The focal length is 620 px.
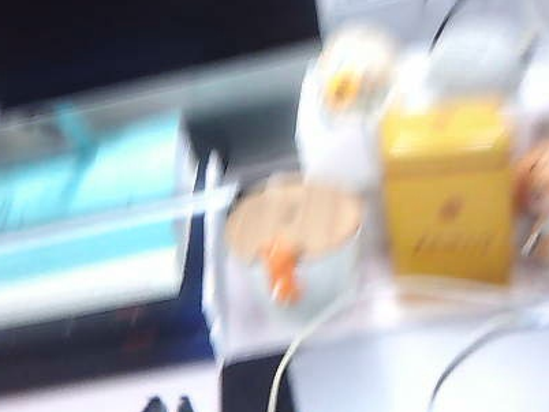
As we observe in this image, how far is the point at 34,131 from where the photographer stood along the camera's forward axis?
587mm

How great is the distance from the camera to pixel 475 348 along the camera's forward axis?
0.418 metres

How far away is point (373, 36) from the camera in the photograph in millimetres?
519

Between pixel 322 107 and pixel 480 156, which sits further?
pixel 322 107

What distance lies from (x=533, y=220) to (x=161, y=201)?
11.03 inches

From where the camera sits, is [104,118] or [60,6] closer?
[60,6]

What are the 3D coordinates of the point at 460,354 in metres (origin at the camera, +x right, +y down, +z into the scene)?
(0.119, 0.094, 0.415)

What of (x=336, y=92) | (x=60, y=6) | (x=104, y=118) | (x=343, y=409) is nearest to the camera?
(x=343, y=409)

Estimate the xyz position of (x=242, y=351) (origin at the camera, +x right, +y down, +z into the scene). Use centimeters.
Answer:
(-2.5, 11.2, 48.7)

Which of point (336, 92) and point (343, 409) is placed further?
point (336, 92)

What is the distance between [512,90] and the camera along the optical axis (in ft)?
1.574

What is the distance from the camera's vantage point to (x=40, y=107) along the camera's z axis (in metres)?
0.492

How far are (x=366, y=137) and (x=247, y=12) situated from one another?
13.3 cm

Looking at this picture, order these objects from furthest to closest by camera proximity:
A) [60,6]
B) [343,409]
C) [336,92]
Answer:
[336,92], [60,6], [343,409]

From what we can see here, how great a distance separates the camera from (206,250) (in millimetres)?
518

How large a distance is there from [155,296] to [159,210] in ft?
0.217

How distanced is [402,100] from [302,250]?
0.462ft

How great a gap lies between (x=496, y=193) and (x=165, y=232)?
0.785ft

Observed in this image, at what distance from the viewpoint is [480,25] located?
0.513 metres

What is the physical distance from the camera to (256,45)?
1.561ft

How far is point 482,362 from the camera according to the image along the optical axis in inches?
16.12

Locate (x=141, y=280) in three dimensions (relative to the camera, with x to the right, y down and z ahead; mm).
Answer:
(-102, 57, 473)

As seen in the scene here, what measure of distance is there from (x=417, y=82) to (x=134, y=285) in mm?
269
